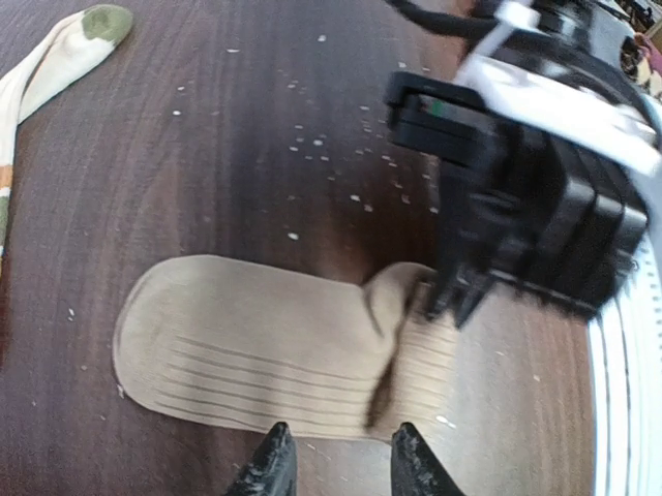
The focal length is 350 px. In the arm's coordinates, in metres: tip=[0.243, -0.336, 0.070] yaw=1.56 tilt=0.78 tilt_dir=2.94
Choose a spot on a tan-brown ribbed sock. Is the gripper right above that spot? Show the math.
Tan-brown ribbed sock: at (229, 343)
Where the gripper would land: (318, 414)
Offset right in the image ≈ -0.043 m
Offset up in the image ≈ 0.032 m
Image right, in the arm's axes = (cos(yaw), sin(yaw)) = (cos(1.56), sin(1.56)) = (0.011, 1.000)
Image up, in the arm's axes = (-sin(yaw), cos(yaw)) = (-1.000, 0.011)
Move = offset right * image right + offset up * image up = -0.043 * (0.011, 1.000) + 0.032 * (-1.000, 0.011) = (-0.032, -0.043) m
New position = tip + move = (0.243, -0.336) + (-0.032, -0.043) = (0.211, -0.379) m
Length of the move = sqrt((-0.032)^2 + (-0.043)^2) = 0.054 m
Lined up (within 0.02 m)? 0.054 >= 0.02, so no
